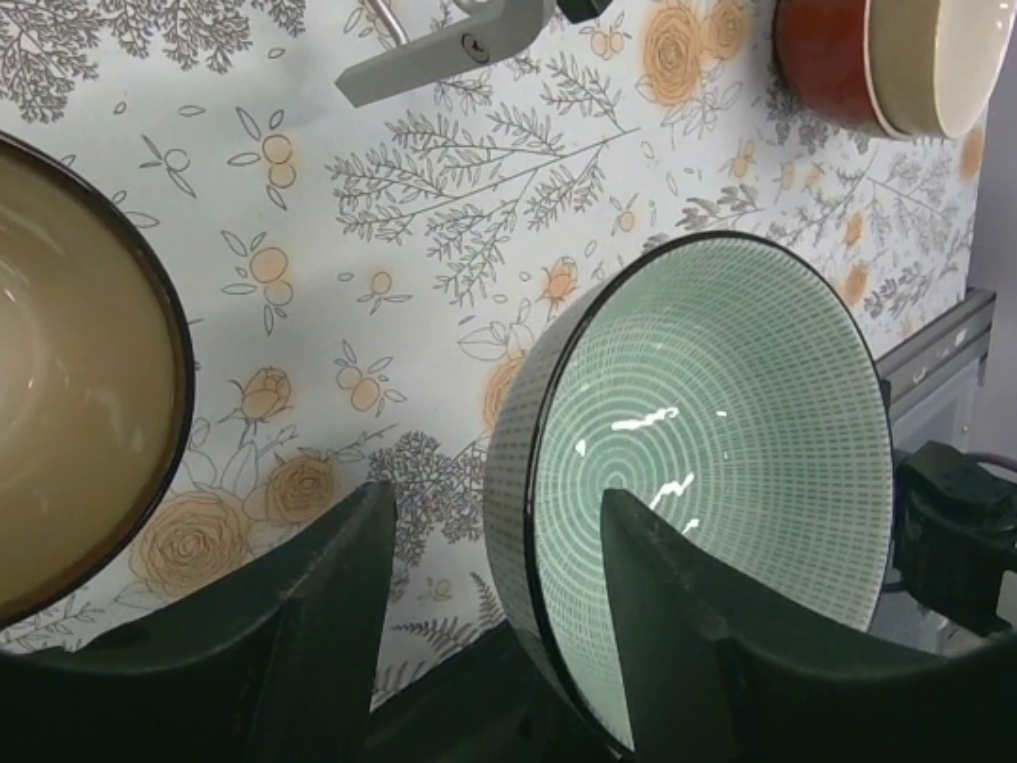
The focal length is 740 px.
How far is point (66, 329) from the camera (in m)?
0.187
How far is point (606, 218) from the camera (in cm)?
33.5
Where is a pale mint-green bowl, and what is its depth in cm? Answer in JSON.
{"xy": [708, 386], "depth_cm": 19.2}
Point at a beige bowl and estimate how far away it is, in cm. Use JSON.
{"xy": [942, 46], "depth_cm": 32.4}
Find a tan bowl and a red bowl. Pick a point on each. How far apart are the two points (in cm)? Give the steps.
Tan bowl: pixel (53, 357), depth ≈ 19.5 cm
Red bowl: pixel (821, 34), depth ≈ 33.9 cm
Difference across the image ≈ 31.1 cm
Depth difference = 33.9 - 19.5 = 14.4 cm
Distance = sqrt(difference across the image^2 + depth difference^2) = sqrt(31.1^2 + 14.4^2) = 34.3 cm
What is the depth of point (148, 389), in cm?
17.7
